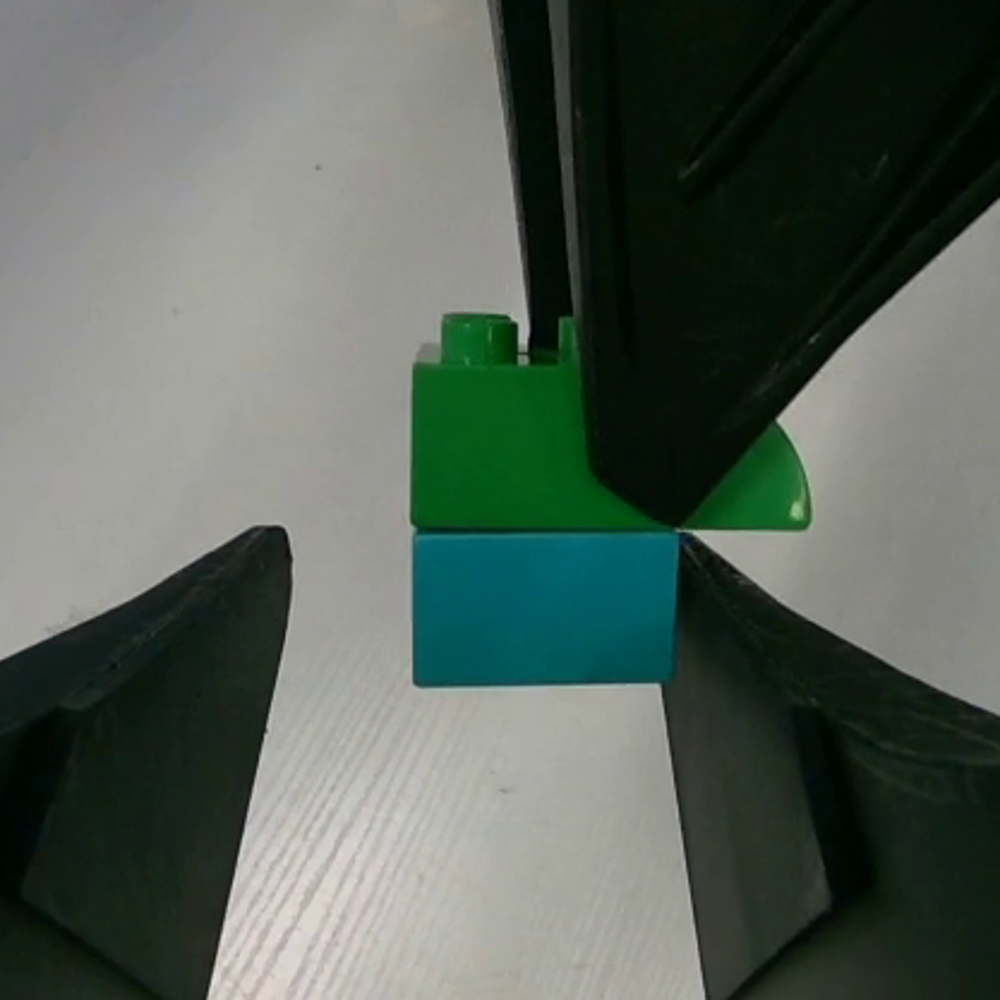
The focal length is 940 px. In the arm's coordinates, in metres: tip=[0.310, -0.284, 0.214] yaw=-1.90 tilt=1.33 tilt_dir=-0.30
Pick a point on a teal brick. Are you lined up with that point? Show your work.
Teal brick: at (538, 605)
Going straight down, the gripper lands at: (463, 551)
Offset right in the picture ≈ 0.015 m
Offset up in the picture ≈ -0.018 m
Picture right, in the arm's axes = (cos(yaw), sin(yaw)) = (cos(-1.90), sin(-1.90)) = (-0.323, -0.946)
Picture up, in the arm's axes = (-sin(yaw), cos(yaw)) = (0.946, -0.323)
Move = offset right · picture right + offset up · picture up = 0.015 · (-0.323, -0.946) + (-0.018) · (0.946, -0.323) = (-0.022, -0.008) m
Goal = tip + move = (0.310, -0.284) + (-0.022, -0.008) = (0.288, -0.292) m
Length of the move = √((-0.022)² + (-0.008)²) = 0.023 m
Lined up (within 0.02 m)? 0.023 ≥ 0.02, so no
